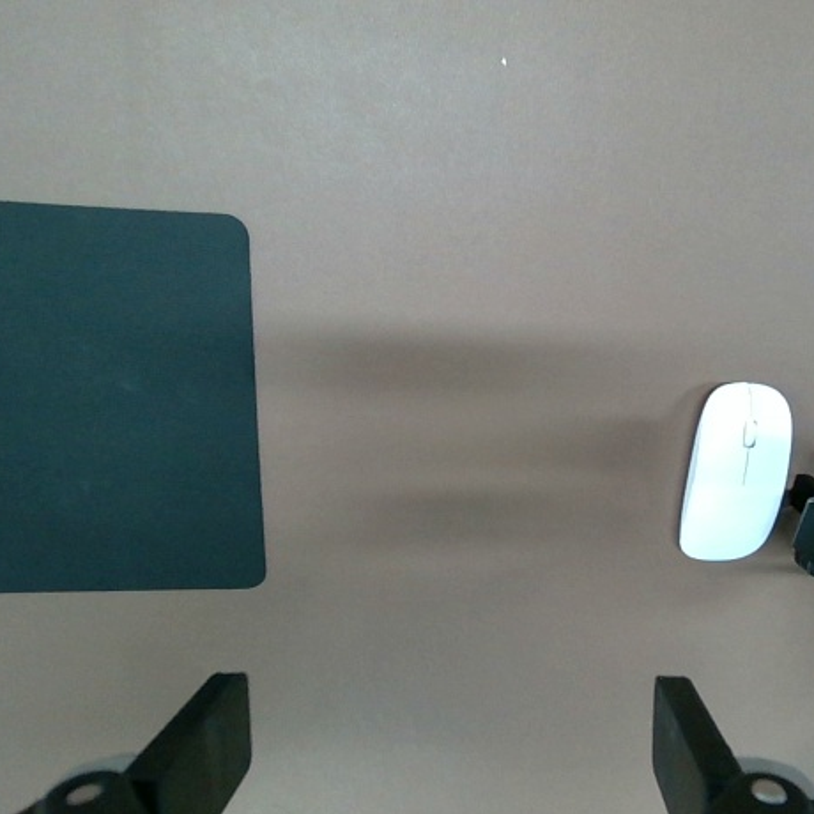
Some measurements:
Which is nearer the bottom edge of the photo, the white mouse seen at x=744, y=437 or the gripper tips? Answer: the gripper tips
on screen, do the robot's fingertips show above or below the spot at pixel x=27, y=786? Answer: above
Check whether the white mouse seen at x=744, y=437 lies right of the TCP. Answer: yes
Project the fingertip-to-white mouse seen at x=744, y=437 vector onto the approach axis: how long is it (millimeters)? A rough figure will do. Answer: 229 mm
